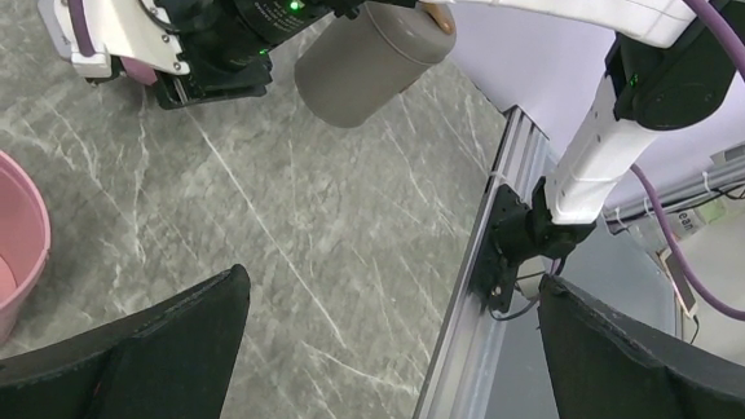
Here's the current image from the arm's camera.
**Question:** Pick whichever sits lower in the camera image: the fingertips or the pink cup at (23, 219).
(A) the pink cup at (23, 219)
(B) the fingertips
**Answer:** (B) the fingertips

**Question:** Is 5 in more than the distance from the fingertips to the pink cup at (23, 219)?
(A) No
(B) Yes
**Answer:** (A) No

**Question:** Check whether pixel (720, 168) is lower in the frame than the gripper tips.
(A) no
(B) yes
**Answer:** (A) no

